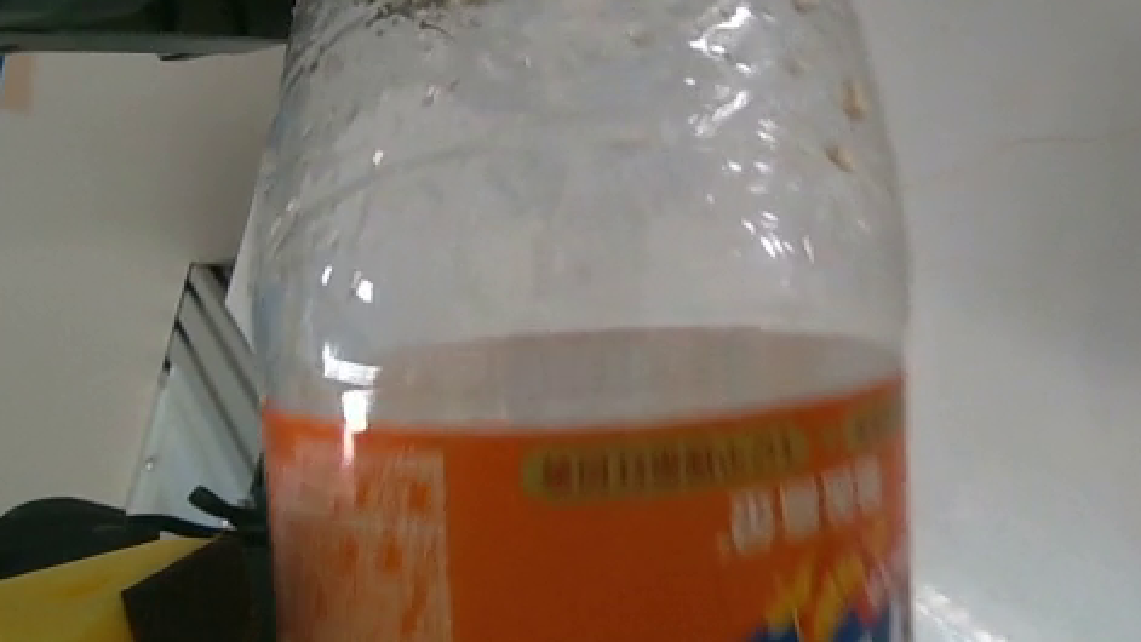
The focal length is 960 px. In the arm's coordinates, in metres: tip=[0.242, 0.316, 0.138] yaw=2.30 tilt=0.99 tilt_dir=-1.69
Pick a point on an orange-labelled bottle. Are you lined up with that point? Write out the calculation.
Orange-labelled bottle: pixel (580, 589)
Spot straight below the gripper: (711, 590)
Error right in the picture ≈ 0.008 m, ignoring height (the point only appears left of the landing spot because of the viewpoint)
Error up in the picture ≈ 0.003 m
Picture right, in the arm's axes = (cos(yaw), sin(yaw)) = (cos(2.30), sin(2.30)) = (-0.666, 0.746)
Picture up, in the arm's axes = (-sin(yaw), cos(yaw)) = (-0.746, -0.666)
Move = error right × picture right + error up × picture up = 0.008 × (-0.666, 0.746) + 0.003 × (-0.746, -0.666) = (-0.008, 0.004) m
Goal = tip + move = (0.242, 0.316) + (-0.008, 0.004) = (0.234, 0.320) m
Length of the move = √((-0.008)² + 0.004²) = 0.009 m
Lined up (within 0.02 m)? 0.009 < 0.02, so yes
